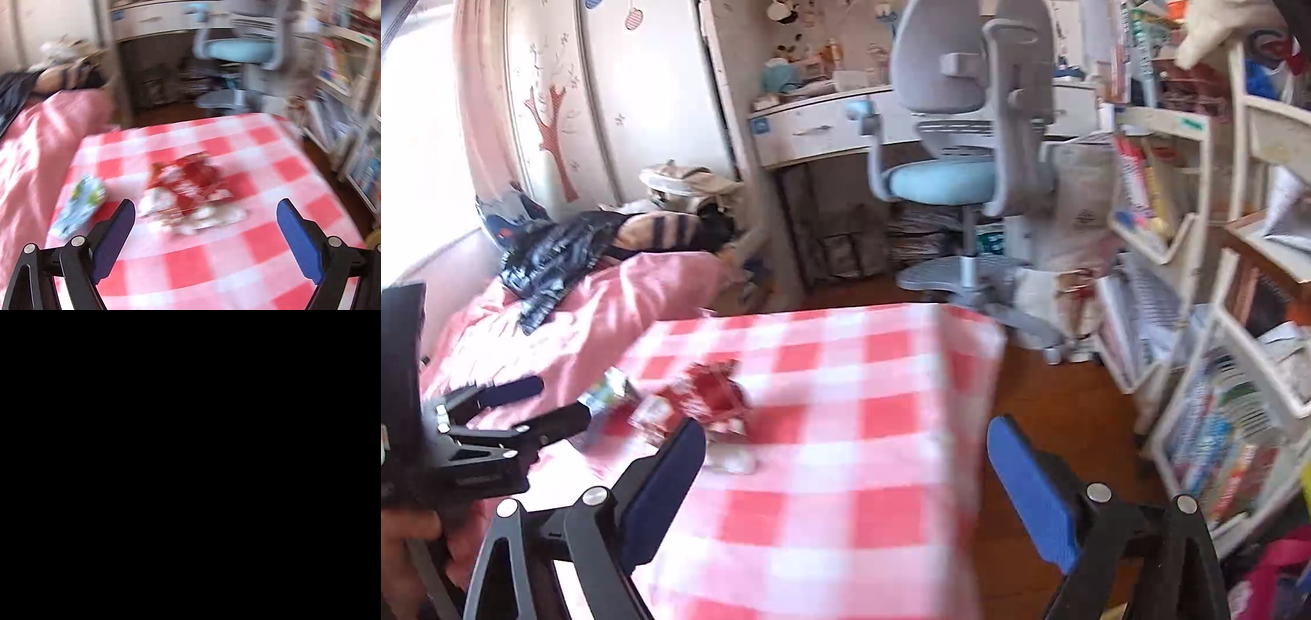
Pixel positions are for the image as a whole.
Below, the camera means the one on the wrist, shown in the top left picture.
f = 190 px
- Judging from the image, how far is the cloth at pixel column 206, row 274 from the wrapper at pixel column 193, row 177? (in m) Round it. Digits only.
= 0.14
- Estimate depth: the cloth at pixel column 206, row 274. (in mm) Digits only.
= 210
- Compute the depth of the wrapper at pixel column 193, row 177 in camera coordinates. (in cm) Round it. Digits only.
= 29
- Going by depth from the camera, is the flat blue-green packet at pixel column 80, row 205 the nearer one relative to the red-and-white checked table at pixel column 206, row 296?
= nope
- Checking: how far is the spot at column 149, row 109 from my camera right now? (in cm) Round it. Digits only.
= 146
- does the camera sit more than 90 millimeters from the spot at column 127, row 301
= yep
